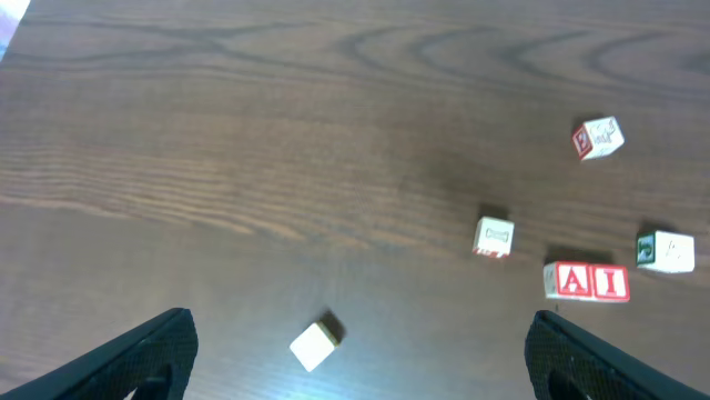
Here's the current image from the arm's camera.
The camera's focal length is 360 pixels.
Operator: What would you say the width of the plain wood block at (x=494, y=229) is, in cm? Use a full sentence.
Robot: A gripper closing on the plain wood block at (x=494, y=229) needs an opening of about 3.2 cm.
